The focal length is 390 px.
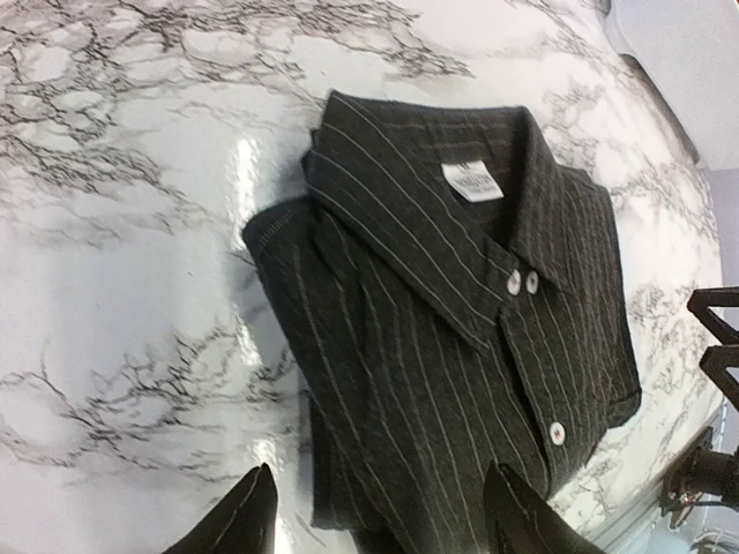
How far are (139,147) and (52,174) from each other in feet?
0.143

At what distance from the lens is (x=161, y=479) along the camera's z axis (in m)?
0.141

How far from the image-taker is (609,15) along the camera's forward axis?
1.137 ft

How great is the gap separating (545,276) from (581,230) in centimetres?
6.2

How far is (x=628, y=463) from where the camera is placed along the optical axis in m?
0.302

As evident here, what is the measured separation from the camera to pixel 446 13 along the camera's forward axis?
230 millimetres

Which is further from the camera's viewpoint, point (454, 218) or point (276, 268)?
point (454, 218)

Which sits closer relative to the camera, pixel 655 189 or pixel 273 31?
pixel 273 31

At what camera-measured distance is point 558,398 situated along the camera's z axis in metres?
0.178

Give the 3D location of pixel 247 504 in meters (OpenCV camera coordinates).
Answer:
(-0.028, 0.048, 0.072)

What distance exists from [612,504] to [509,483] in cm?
33.8

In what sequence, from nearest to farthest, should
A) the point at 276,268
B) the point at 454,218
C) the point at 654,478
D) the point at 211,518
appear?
the point at 211,518 → the point at 276,268 → the point at 454,218 → the point at 654,478

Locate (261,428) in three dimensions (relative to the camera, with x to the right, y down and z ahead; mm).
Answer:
(-52, 65, 164)

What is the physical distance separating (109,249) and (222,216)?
5.3cm

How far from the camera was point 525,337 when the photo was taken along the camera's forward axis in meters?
0.176

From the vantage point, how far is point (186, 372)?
0.151 meters

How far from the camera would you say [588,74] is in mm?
309

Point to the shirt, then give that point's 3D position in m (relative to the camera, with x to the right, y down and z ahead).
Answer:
[450,313], at (0.029, 0.011, 0.150)
